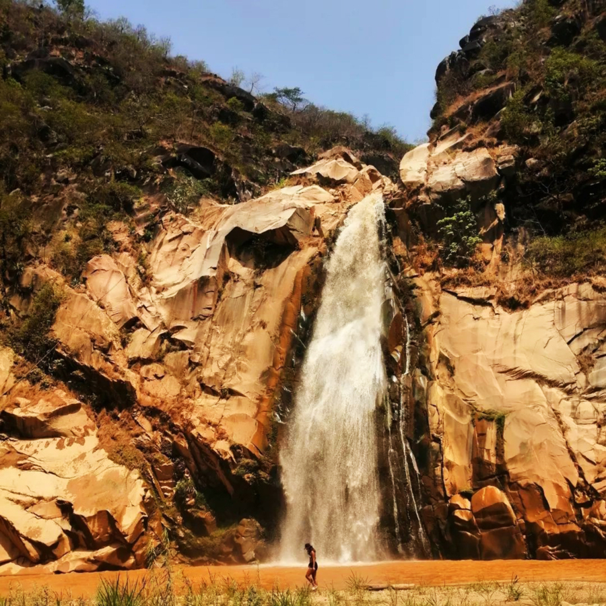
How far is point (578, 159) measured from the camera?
20.2 metres

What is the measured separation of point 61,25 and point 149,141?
20.6 m

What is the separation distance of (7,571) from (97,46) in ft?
135

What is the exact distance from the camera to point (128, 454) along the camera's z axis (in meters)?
17.8

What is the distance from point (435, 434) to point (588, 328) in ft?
18.4

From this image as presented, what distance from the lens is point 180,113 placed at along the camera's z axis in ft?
114

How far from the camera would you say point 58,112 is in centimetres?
3142

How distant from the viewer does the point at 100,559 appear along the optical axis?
14891 mm

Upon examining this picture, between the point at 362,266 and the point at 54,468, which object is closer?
the point at 54,468

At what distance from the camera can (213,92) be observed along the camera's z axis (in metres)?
43.8

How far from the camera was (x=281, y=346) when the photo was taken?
1972 cm

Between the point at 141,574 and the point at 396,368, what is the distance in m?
9.81

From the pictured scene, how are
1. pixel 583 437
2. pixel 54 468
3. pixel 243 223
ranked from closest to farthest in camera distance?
pixel 583 437 → pixel 54 468 → pixel 243 223

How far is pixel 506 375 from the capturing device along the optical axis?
1611 centimetres

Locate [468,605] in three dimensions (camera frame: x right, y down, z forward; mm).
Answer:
(2718, 4956, 8648)

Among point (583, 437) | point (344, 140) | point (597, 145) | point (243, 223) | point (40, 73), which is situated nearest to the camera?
point (583, 437)

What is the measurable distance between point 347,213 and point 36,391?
15.2 m

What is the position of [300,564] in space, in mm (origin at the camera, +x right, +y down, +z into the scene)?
(-69, 7692, 15531)

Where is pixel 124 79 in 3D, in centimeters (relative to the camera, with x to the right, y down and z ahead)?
(-1361, -1711, 4038)

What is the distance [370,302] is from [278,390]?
5.05 metres

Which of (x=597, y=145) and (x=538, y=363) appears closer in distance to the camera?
(x=538, y=363)

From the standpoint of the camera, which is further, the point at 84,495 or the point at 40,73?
the point at 40,73

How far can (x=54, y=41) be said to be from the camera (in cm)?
4197
